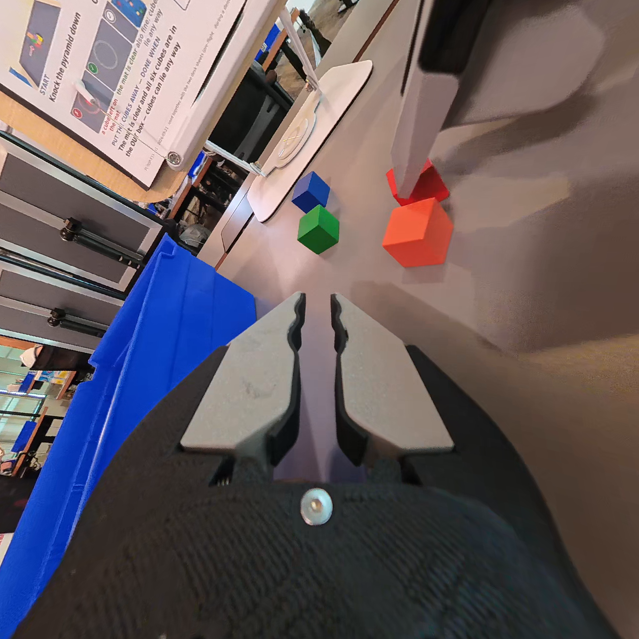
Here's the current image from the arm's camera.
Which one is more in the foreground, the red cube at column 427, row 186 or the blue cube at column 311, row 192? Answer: red cube
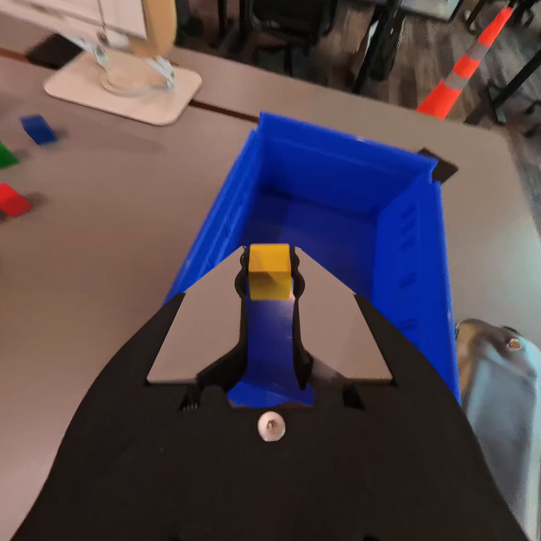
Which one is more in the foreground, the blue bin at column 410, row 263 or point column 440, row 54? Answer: blue bin at column 410, row 263
